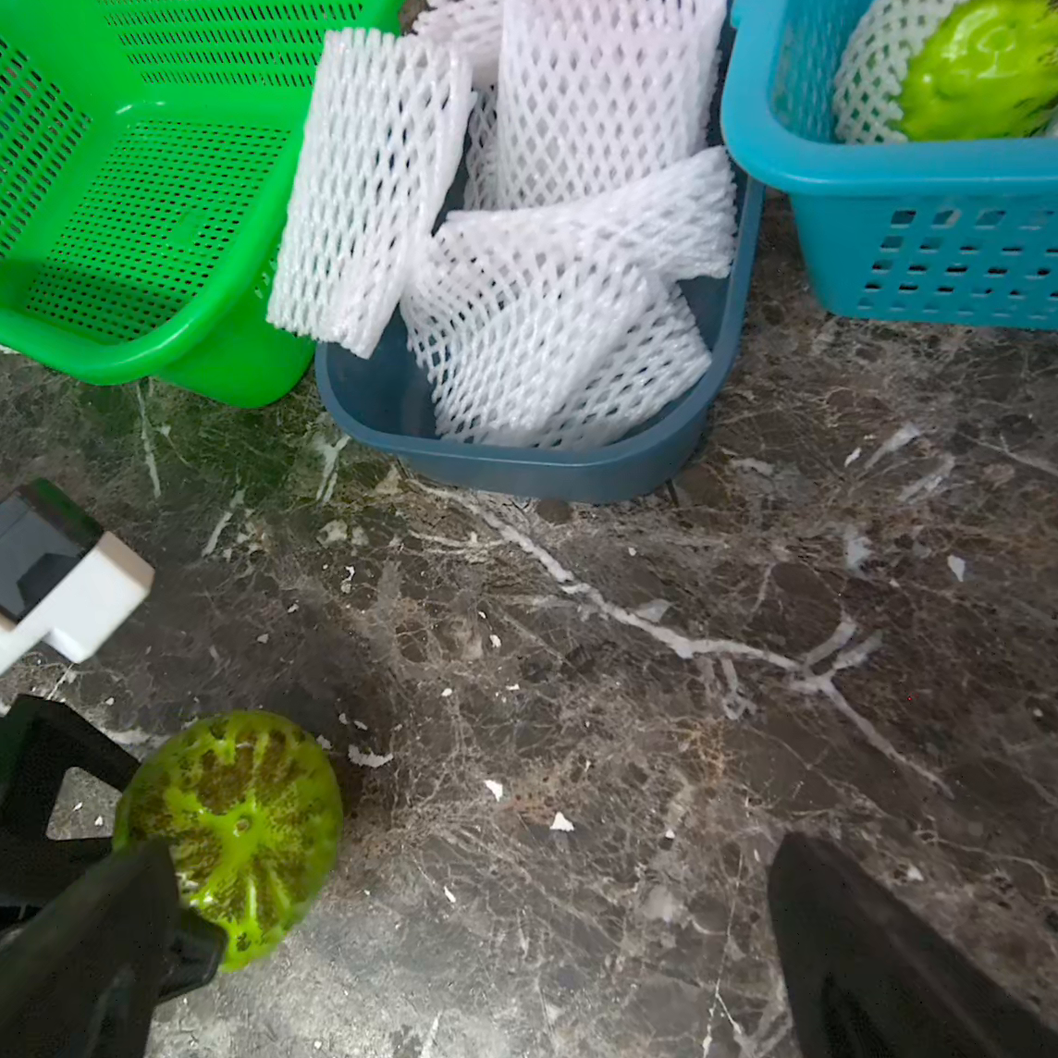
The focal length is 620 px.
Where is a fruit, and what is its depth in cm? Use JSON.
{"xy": [246, 819], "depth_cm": 20.5}
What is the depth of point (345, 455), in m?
0.323
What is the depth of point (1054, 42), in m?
0.189
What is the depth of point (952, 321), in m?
0.237
